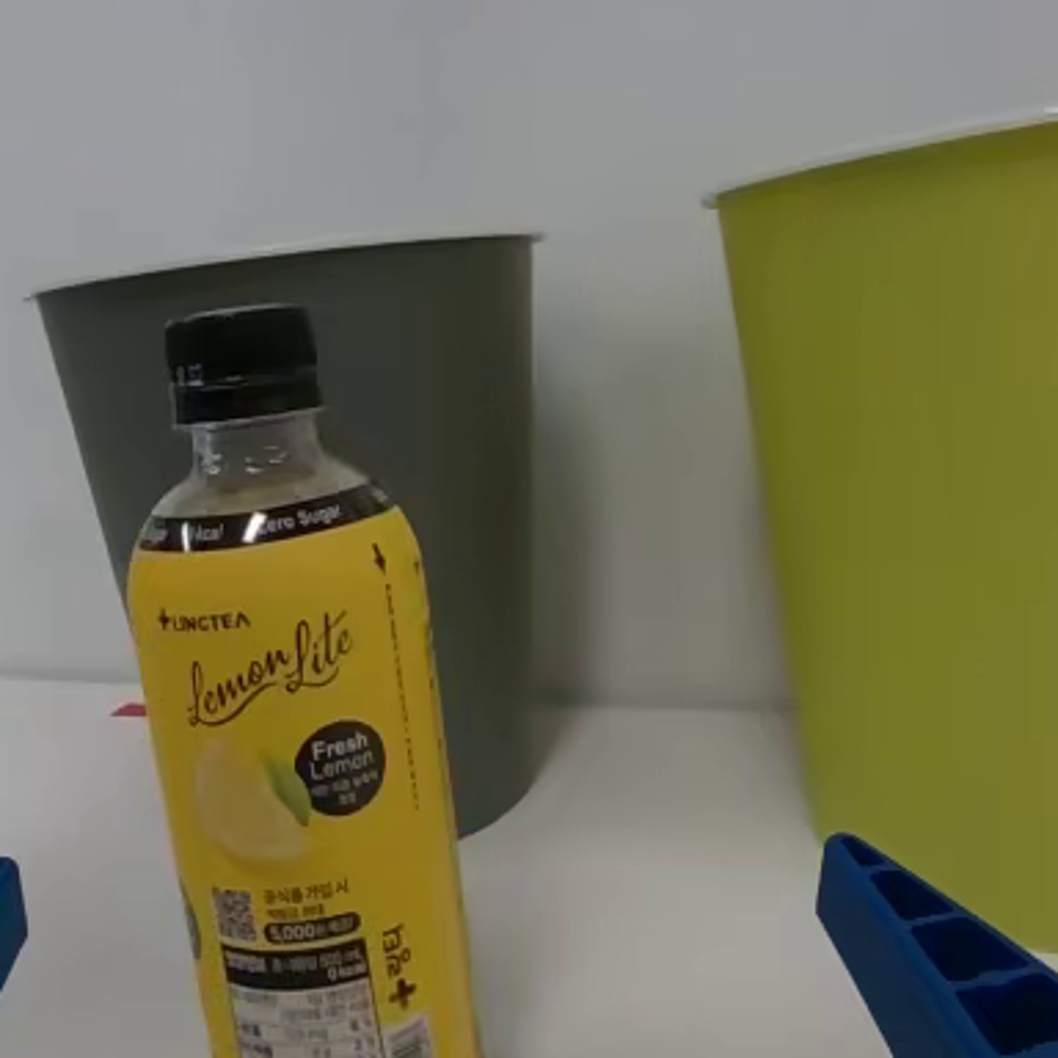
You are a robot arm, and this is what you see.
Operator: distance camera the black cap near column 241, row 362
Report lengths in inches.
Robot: 8.2in
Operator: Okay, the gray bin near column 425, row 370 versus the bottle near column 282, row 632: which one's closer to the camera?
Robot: The bottle
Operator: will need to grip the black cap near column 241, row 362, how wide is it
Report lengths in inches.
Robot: 0.8in
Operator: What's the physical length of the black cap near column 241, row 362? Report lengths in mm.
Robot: 29mm
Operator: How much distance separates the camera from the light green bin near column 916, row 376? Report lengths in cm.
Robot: 29.1cm
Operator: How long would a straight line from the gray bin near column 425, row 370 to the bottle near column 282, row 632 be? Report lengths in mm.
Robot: 191mm
